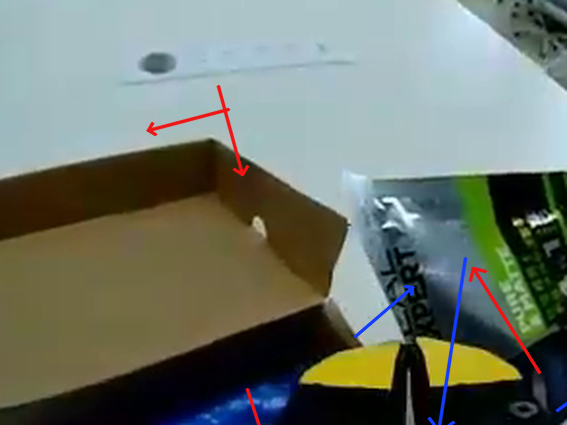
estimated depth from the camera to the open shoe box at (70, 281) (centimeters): 21
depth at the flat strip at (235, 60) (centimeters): 44
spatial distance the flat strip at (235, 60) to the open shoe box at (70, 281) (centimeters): 32
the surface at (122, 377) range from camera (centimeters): 15
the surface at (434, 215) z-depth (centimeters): 15
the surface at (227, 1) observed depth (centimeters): 53
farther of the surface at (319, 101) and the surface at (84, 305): surface at (319, 101)
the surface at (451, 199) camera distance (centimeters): 15
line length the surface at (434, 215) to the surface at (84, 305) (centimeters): 17
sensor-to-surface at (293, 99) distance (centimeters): 42
